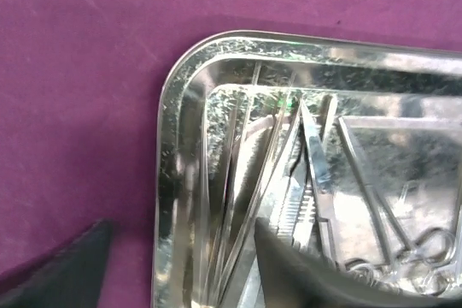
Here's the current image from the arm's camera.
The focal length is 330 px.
is the scissors near 412,252 on the gripper's right side

Yes

Which way should the end effector shift to line up with the tray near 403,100, left or right? Tell me briefly.

Hmm, right.

How far ahead of the fingertips is the tray, measured along the gripper's pointing direction? Tell me briefly.

2.3 inches from the fingertips.

What lateral correction lines the TCP up with the maroon cloth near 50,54? Tell me briefly.

Looks like 1.9 inches left.

Along the approach axis only, how far from the fingertips to the maroon cloth? Tell me briefly.

Approx. 1.4 inches.

